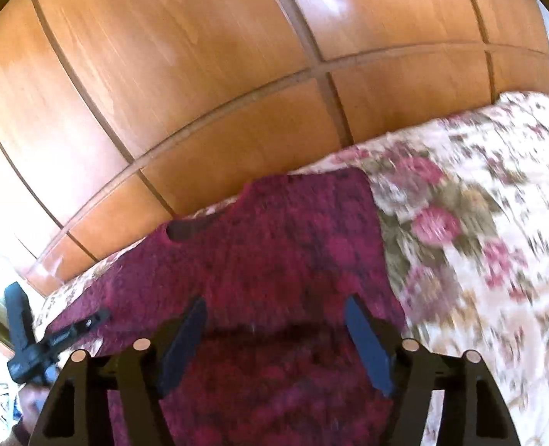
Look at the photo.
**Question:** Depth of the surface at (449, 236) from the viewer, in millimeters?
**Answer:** Roughly 201 millimeters from the viewpoint.

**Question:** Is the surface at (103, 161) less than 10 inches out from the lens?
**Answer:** No.

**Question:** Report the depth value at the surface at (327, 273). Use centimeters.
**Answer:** Roughly 21.5 centimeters.

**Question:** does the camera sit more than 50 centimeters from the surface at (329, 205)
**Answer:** No.

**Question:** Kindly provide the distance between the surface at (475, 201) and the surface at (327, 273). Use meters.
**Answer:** Close to 0.207 meters.

